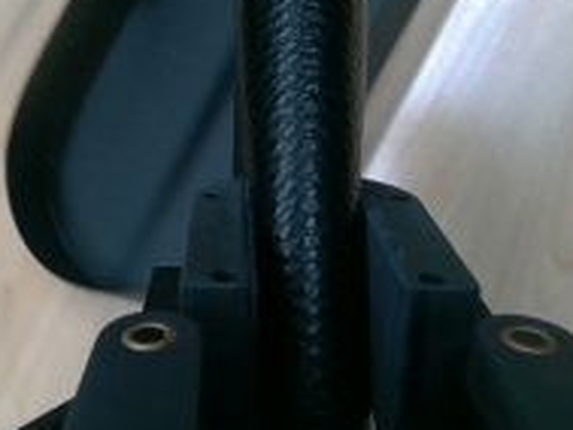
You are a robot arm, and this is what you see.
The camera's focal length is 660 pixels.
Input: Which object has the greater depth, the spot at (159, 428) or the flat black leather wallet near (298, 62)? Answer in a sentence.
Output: As for the spot at (159, 428) and the flat black leather wallet near (298, 62), the farther away is the flat black leather wallet near (298, 62).
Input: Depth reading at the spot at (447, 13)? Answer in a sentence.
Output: The spot at (447, 13) is at a depth of 26.8 cm.
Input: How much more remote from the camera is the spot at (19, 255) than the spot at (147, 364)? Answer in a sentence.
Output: Relative to the spot at (147, 364), the spot at (19, 255) is further back by 25.7 cm.
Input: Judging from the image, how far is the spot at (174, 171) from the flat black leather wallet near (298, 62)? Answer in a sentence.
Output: The flat black leather wallet near (298, 62) lies at a distance from the spot at (174, 171) of about 20.6 cm.
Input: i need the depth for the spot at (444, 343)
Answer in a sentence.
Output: The spot at (444, 343) is at a depth of 8.0 cm.
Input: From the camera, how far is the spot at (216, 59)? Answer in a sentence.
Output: In camera coordinates, the spot at (216, 59) has a depth of 30.6 cm.
